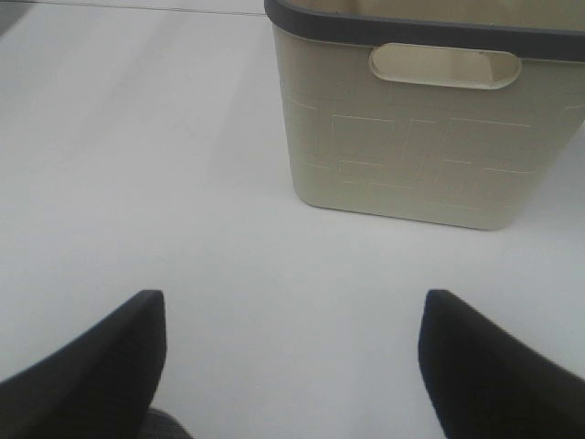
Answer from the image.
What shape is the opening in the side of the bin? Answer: It is a wide, rounded slot that is flatter along the top.
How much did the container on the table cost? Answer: I can't tell what it cost from the photo.
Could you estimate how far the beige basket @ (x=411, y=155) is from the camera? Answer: It's 364 mm away.
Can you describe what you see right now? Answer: I see a beige bin with a dark rim and a handle opening standing on a pale surface, with my two dark gripper fingers at the bottom corners and part of another dark object at the lower edge.
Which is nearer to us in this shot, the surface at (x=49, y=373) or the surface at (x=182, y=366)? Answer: The surface at (x=49, y=373), by the look of it.
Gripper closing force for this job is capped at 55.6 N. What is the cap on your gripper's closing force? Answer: The closing force is capped at 55.6 N.
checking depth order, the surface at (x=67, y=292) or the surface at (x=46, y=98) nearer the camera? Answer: The surface at (x=67, y=292), I think.
